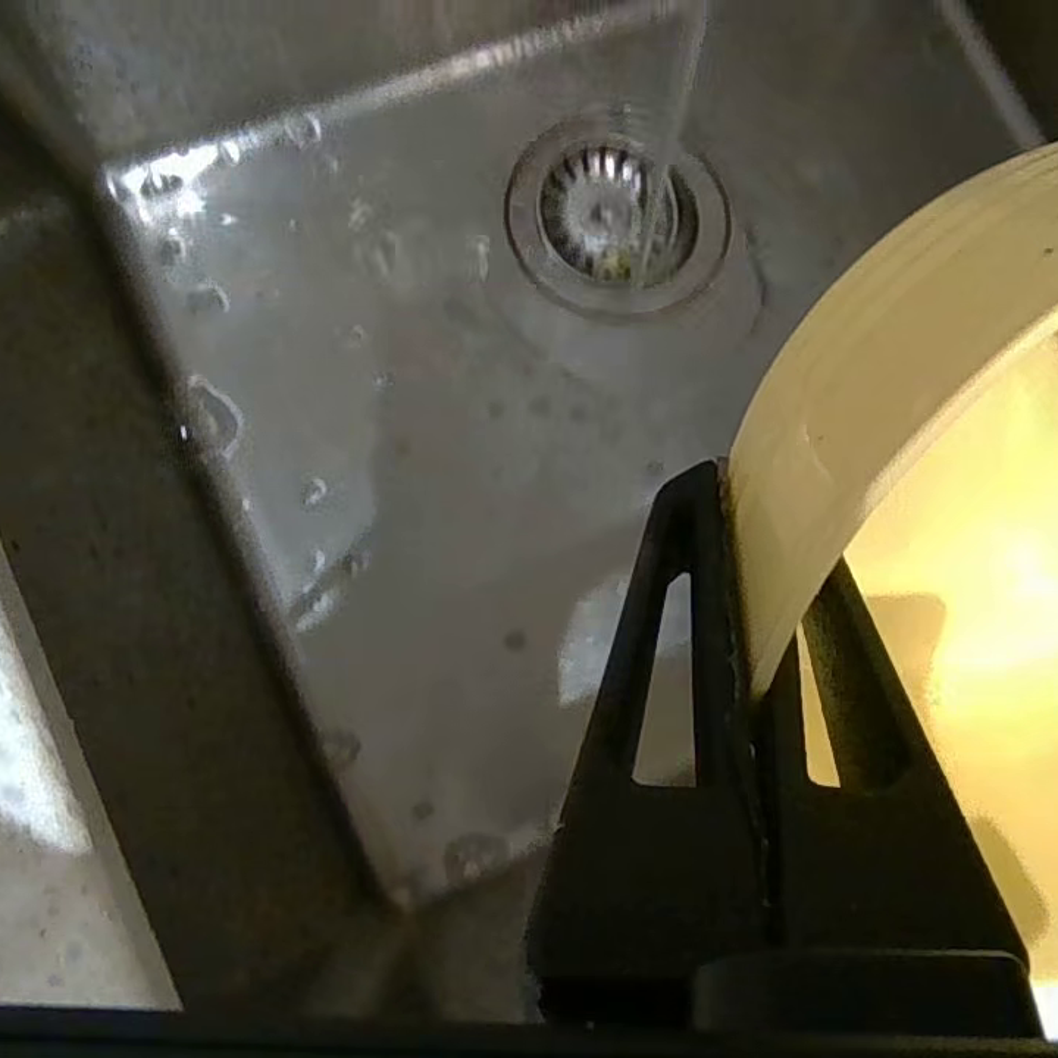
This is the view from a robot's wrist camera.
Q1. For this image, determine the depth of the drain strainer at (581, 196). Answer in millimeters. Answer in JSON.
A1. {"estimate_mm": 512}

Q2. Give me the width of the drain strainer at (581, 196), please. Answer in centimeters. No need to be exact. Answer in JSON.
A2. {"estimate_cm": 12}

